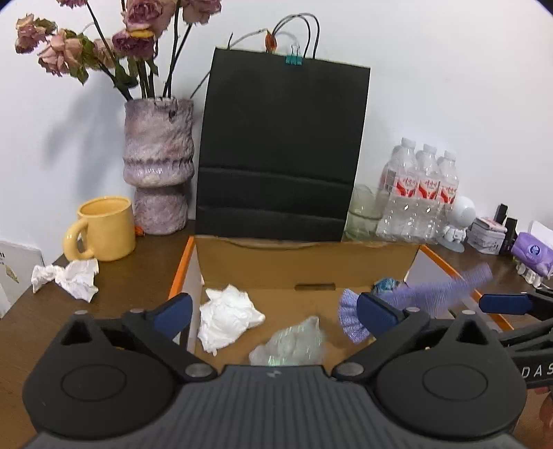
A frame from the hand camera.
What's the camera's distance to the surface at 112,151? 18.6 inches
Which of the surface at 133,203 or the surface at 107,204 is the shorter distance from the camera? The surface at 107,204
Distance, the surface at 90,307 to the surface at 377,178? 22.6 inches
Depth estimate for the surface at 341,79, please. 13.6 inches
Would the surface at 90,307 be more than 5.3 inches from the camera in this shot? Yes
Does the camera see the surface at 377,178 from a shorter distance than the surface at 204,198? No
